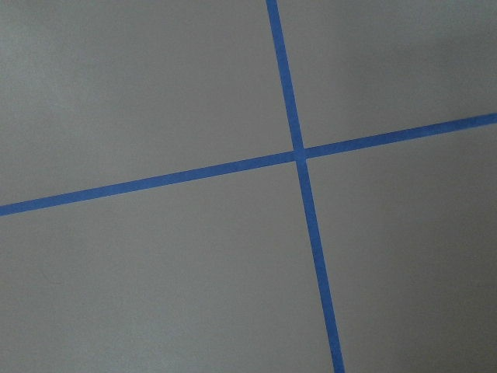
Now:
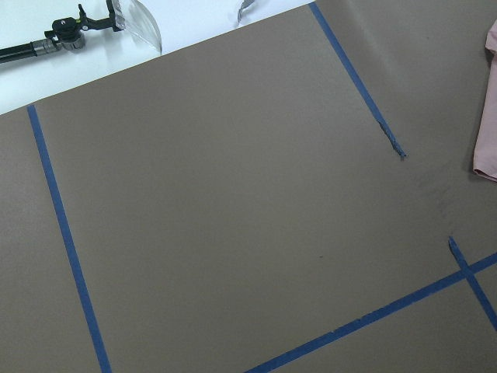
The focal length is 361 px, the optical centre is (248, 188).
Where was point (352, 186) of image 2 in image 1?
out of view
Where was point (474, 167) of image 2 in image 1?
out of view
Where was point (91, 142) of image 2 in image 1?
out of view
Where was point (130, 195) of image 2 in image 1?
out of view
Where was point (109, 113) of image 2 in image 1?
out of view
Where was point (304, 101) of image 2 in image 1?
out of view
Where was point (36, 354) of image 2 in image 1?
[208, 58]
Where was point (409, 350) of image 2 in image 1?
out of view
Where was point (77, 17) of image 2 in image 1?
out of view
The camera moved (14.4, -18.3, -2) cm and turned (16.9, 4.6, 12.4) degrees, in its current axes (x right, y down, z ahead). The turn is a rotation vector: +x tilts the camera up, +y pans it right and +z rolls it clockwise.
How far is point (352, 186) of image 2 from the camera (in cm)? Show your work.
Same point in image 1: out of view, so can't triangulate
Depth by eye ≈ 43.3 cm
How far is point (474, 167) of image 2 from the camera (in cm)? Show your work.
Same point in image 1: out of view, so can't triangulate
Depth by eye ≈ 43.2 cm
